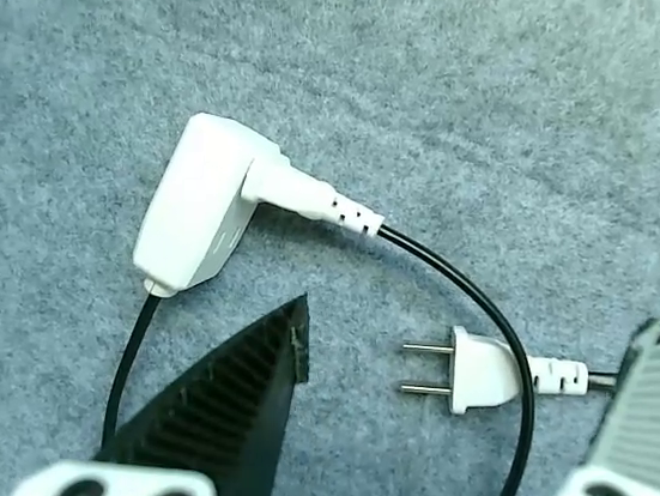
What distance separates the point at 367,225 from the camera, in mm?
The point at 367,225 sits about 149 mm away.

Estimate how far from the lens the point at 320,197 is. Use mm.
Depth: 149 mm.

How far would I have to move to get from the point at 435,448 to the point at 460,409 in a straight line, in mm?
Approximately 24 mm.

